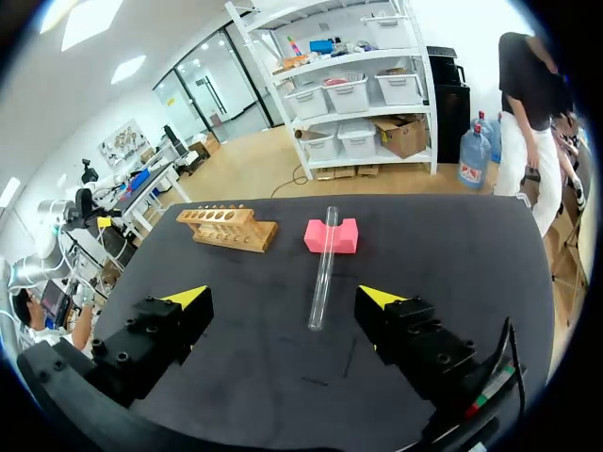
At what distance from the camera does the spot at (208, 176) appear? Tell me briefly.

10 feet.

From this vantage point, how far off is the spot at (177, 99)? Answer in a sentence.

It's about 12 feet away.

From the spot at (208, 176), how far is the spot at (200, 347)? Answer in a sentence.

The distance is about 10 feet.

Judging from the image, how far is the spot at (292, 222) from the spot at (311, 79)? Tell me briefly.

~6 feet

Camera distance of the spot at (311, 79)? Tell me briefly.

5 feet.

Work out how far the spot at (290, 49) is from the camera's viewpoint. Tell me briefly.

Estimated at 4 feet.

